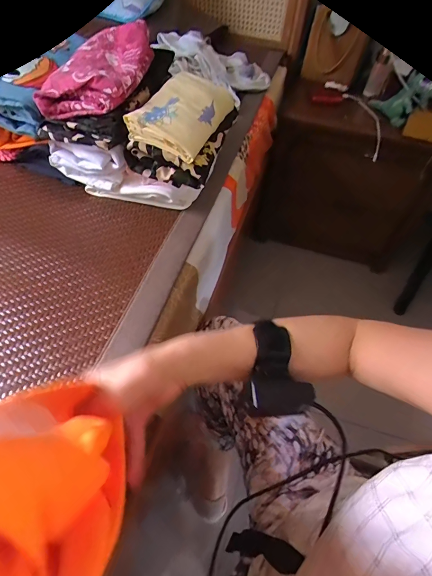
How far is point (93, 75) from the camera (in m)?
0.463
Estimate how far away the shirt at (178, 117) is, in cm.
50.7
